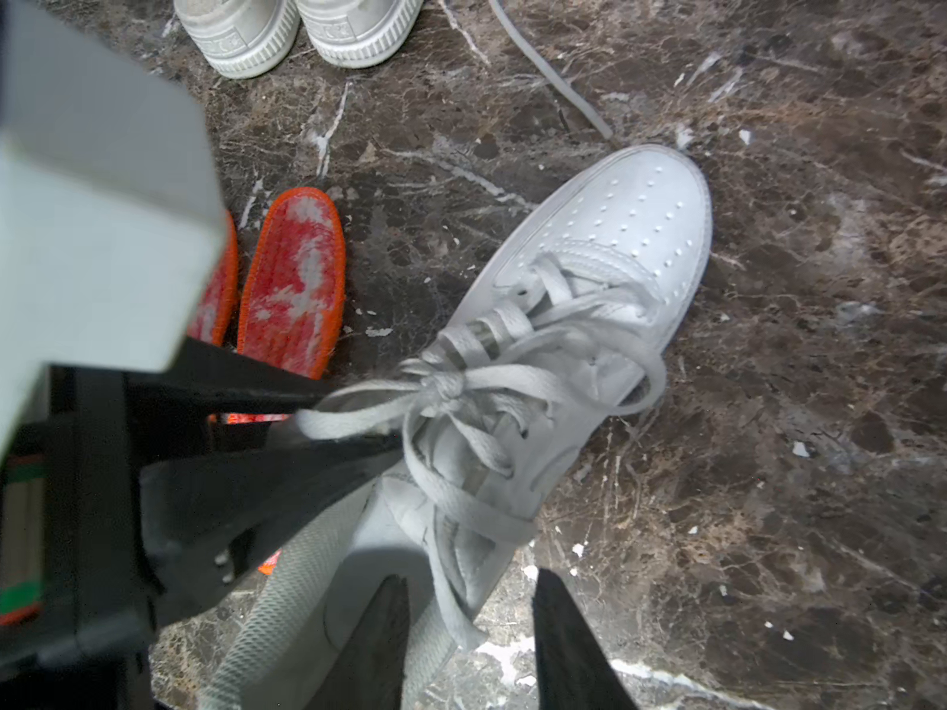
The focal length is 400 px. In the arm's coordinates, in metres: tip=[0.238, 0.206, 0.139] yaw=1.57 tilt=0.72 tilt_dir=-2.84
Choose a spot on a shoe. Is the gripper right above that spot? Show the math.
Shoe: pixel (244, 33)
Going straight down, the gripper lands at: (491, 563)
Offset right in the picture ≈ -0.188 m
Offset up in the picture ≈ 0.306 m
Picture right, in the arm's axes = (cos(yaw), sin(yaw)) = (cos(1.57), sin(1.57)) = (0.001, 1.000)
Picture up, in the arm's axes = (-sin(yaw), cos(yaw)) = (-1.000, 0.001)
Move = offset right × picture right + offset up × picture up = -0.188 × (0.001, 1.000) + 0.306 × (-1.000, 0.001) = (-0.306, -0.188) m
Goal = tip + move = (0.238, 0.206) + (-0.306, -0.188) = (-0.068, 0.018) m
Distance to move = √((-0.306)² + (-0.188)²) = 0.359 m
Lined up (within 0.02 m)? 0.359 ≥ 0.02, so no
